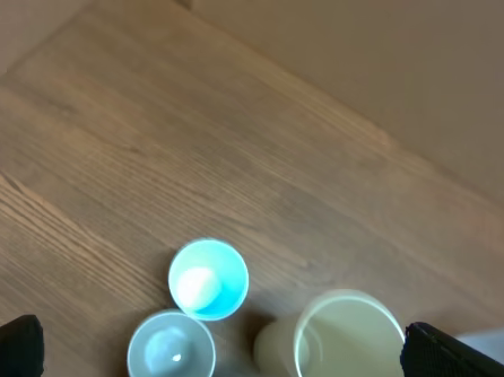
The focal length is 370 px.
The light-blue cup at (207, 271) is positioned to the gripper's left.
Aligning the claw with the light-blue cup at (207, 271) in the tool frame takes 20 mm to the left and 174 mm down.
